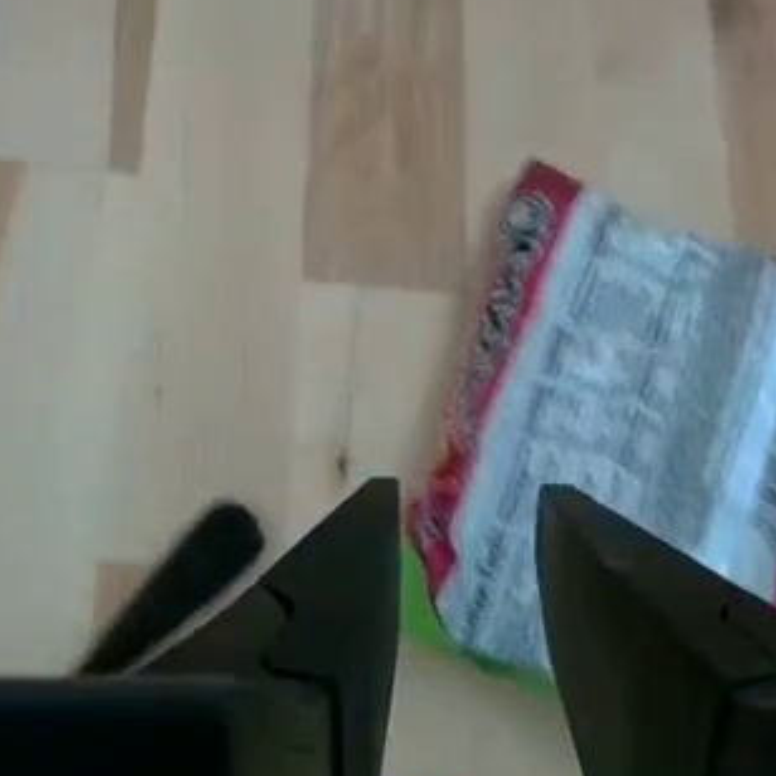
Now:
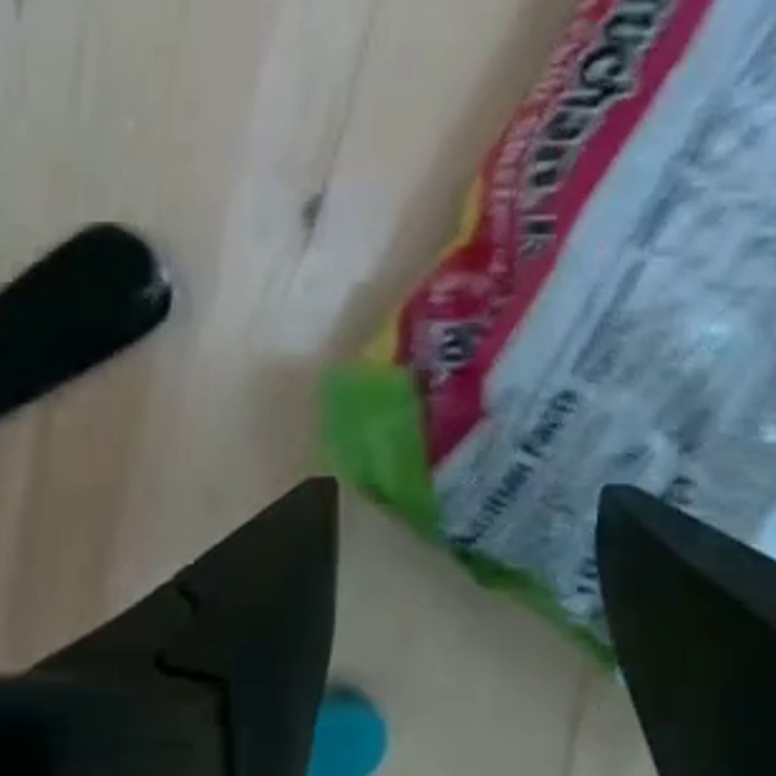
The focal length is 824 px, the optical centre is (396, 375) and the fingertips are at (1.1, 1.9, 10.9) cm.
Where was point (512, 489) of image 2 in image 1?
[481, 600]
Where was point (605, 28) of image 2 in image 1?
[488, 311]
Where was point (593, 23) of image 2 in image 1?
[485, 309]
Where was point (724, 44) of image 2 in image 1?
[554, 300]
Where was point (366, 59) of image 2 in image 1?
[356, 369]
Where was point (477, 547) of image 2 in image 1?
[473, 647]
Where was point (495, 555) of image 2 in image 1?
[487, 650]
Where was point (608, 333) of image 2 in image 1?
[514, 489]
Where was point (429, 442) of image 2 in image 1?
[429, 585]
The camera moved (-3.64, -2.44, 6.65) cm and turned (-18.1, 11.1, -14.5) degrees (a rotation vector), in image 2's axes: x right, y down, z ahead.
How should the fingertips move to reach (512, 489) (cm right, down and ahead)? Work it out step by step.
In image 1: (481, 600)
Lens distortion: small
With the camera's turn undone = (481, 600) rotated by (18.1, -11.1, 14.5) degrees = (296, 330)
Parallax in x = 296 − 512 = -216 px
Pixels from centre = 296 − 396 = -100 px
Depth = (focal length × move right − pixels from centre × move ahead) / parallax = (824 × (-3.64) − (-100) × 6.65) / (-216) = (-2999.36 − (-665)) / (-216) = -2334.36 / (-216) = 10.8 cm
Right of the camera = (x − centre x) × depth / focal length = (512 − 396) × 10.8 / 824 = 1.5 cm
Down from the camera = (y − centre y) × depth / focal length = (489 − 375) × 10.8 / 824 = 1.5 cm
Offset = (right, down, depth) − fingertips = (1.5, 1.5, 10.8) − (1.1, 1.9, 10.9) = (0.4, -0.4, -0.1) cm
Between the fingers? yes
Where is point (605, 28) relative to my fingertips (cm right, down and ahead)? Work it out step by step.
In image 1: (488, 311)
Lens distortion: small
With the camera's turn undone = (488, 311) rotated by (18.1, -11.1, 14.5) degrees = (378, 43)
Parallax in x = 378 − 605 = -227 px
Pixels from centre = 378 − 396 = -18 px
Depth = (focal length × move right − pixels from centre × move ahead) / parallax = (824 × (-3.64) − (-18) × 6.65) / (-227) = (-2999.36 − (-119.7)) / (-227) = -2879.66 / (-227) = 12.7 cm
Right of the camera = (x − centre x) × depth / focal length = (605 − 396) × 12.7 / 824 = 3.2 cm
Down from the camera = (y − centre y) × depth / focal length = (28 − 375) × 12.7 / 824 = -5.3 cm
Offset = (right, down, depth) − fingertips = (3.2, -5.3, 12.7) − (1.1, 1.9, 10.9) = (2.1, -7.2, 1.8) cm
Between the fingers? no
